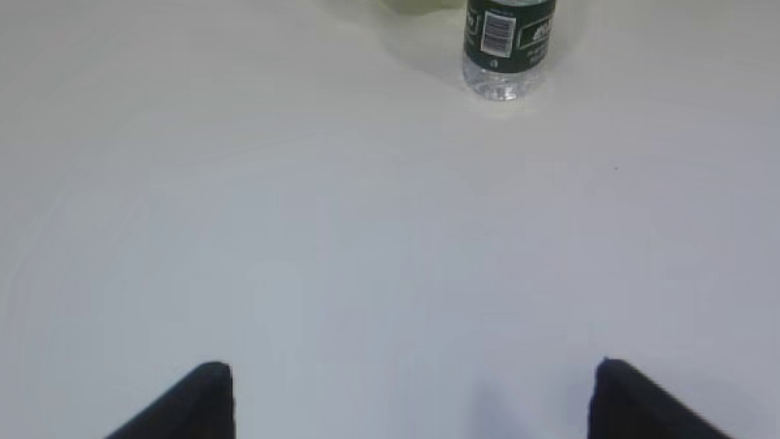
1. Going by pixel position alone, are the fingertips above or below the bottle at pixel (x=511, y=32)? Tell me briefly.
The fingertips appear below the bottle at pixel (x=511, y=32) in the frame.
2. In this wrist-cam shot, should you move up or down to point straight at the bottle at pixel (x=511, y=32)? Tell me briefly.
Direction: up.
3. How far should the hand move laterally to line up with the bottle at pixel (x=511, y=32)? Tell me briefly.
Approximately 6.8 cm right.
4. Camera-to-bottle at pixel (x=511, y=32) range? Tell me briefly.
Approximately 42.8 cm.
